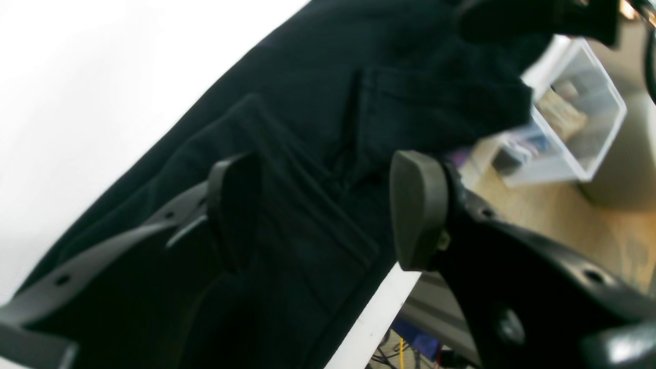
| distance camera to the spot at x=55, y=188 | 16 cm |
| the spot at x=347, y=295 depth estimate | 20 cm |
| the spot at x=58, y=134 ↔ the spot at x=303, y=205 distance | 15 cm |
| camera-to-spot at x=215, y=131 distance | 19 cm |
